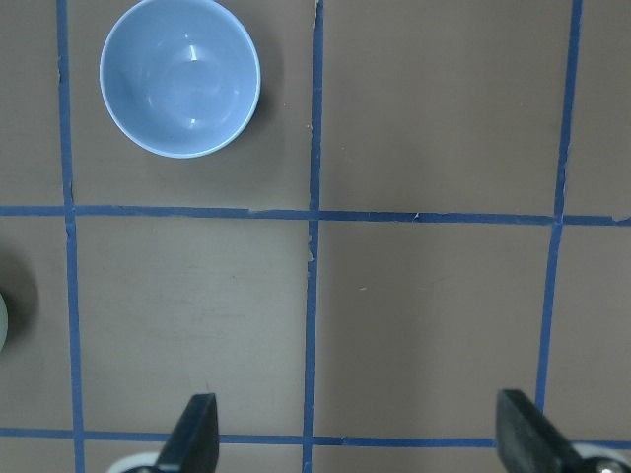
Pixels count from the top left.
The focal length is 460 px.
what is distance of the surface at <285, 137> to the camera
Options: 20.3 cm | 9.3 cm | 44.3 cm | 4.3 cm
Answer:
44.3 cm
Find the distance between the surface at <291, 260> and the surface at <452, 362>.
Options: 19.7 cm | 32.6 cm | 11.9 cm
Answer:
19.7 cm
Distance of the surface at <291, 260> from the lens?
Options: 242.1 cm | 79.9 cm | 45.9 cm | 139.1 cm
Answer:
45.9 cm
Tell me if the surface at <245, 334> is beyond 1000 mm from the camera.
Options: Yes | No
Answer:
No
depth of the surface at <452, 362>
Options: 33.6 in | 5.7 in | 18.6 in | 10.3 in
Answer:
18.6 in
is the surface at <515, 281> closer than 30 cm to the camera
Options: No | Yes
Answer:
No
